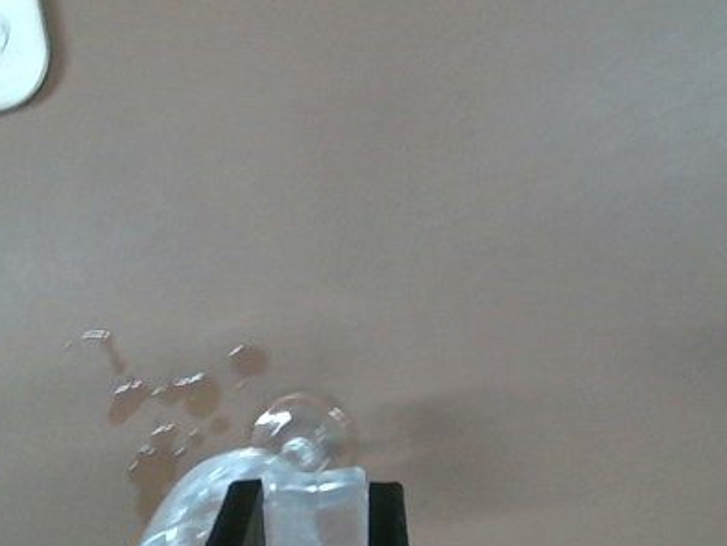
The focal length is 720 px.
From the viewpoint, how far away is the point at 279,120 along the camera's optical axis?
459 millimetres

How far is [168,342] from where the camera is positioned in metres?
0.48

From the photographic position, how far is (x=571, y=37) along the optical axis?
434mm

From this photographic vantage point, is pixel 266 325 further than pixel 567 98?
Yes

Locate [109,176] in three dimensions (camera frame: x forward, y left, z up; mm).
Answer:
(476, 170, 65)

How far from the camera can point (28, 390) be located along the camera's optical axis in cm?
49.6

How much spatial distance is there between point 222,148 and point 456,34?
0.545ft

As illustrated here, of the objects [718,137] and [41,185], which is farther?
[41,185]

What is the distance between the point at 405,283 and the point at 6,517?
1.083ft

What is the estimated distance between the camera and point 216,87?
18.18 inches

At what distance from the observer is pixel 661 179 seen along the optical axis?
43.4 cm

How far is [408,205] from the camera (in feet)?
1.49

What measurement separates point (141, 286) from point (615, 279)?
30.8 cm

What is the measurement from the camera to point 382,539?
13.1 centimetres

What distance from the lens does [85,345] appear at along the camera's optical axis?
488 millimetres

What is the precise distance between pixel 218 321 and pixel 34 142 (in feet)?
0.57

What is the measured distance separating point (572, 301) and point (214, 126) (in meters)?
0.26

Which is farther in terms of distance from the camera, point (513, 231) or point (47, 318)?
point (47, 318)

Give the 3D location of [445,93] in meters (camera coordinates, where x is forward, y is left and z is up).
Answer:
(0.446, -0.051, 0.113)

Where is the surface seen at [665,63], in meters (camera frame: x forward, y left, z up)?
(0.428, -0.183, 0.127)

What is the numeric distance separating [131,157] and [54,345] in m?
0.14
